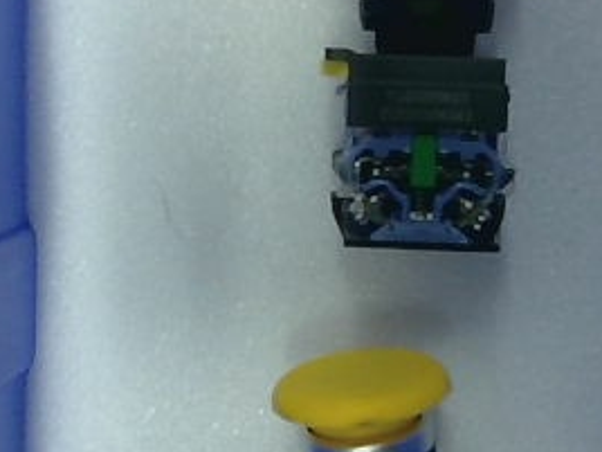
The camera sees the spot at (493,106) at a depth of 0.207m.
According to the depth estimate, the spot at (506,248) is 0.243m from the camera.
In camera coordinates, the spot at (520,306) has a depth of 0.245m.
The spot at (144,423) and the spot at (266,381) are 0.031m apart.
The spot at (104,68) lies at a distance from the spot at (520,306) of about 0.112m.
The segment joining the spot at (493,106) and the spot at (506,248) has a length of 0.047m.
